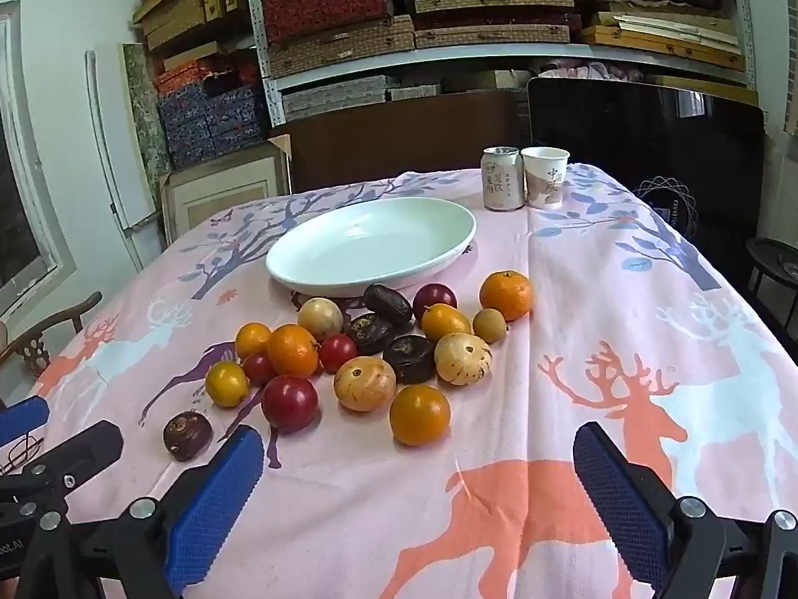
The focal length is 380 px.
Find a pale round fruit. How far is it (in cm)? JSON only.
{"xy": [464, 359], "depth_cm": 26.2}
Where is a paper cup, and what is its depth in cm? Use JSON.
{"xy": [543, 162], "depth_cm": 49.3}
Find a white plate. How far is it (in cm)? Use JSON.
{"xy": [394, 241], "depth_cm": 49.7}
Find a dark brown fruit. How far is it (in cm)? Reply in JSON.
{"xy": [187, 432], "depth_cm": 24.0}
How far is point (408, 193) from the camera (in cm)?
66.3
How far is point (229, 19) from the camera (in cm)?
108.3
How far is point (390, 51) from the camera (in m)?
1.074
